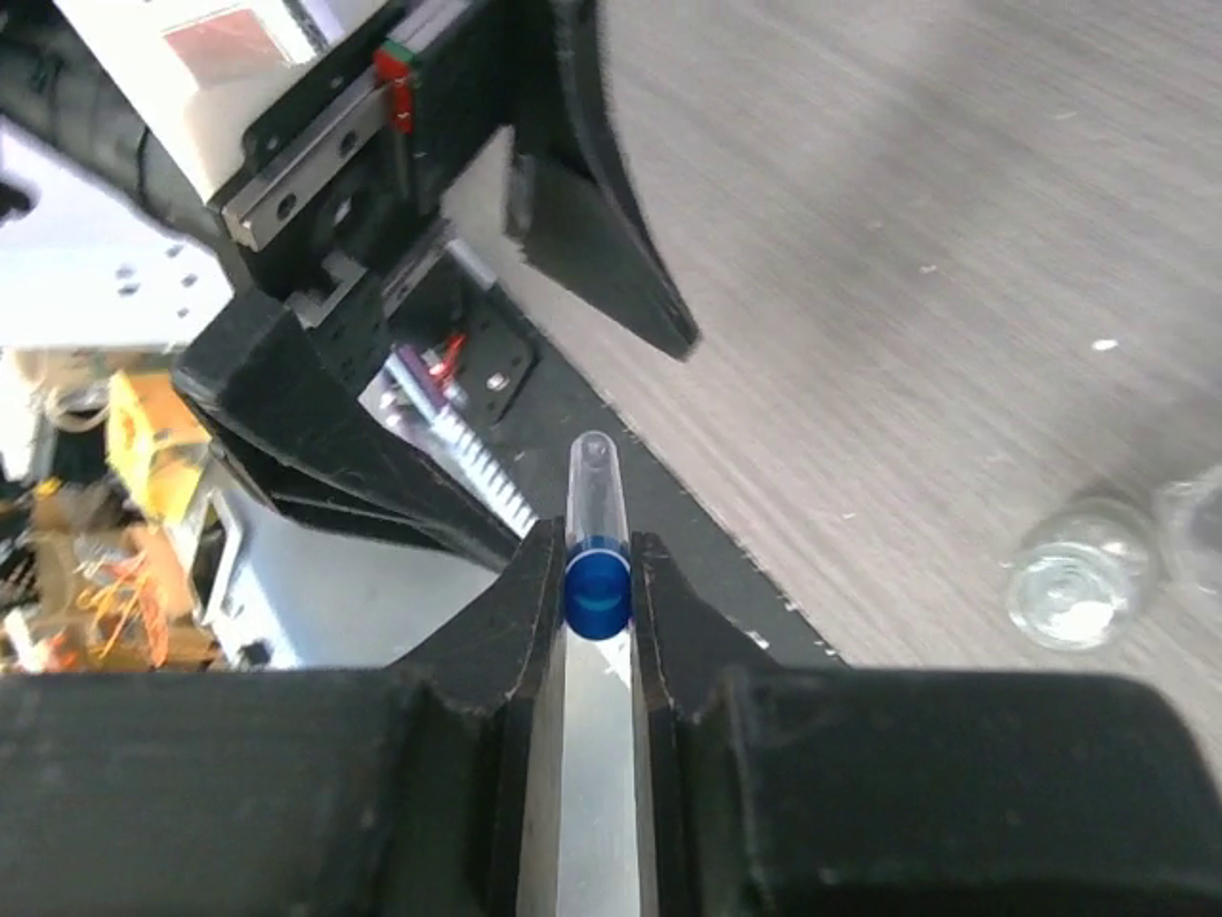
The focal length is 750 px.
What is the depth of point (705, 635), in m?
0.090
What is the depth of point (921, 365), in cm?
35.1
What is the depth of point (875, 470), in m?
0.369
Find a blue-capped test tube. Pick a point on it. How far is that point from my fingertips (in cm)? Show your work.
Where the fingertips would meet: pixel (599, 548), depth ≈ 14.9 cm
Blue-capped test tube: pixel (596, 520), depth ≈ 14.8 cm
Ahead = object depth - fingertip depth = 14.8 - 14.9 = -0.1 cm
Right of the fingertips ≈ -0.1 cm
Down from the fingertips ≈ -0.6 cm
Total distance = √(ahead² + right² + down²) = √((-0.1)² + (-0.1)² + (-0.6)²) = 0.6 cm
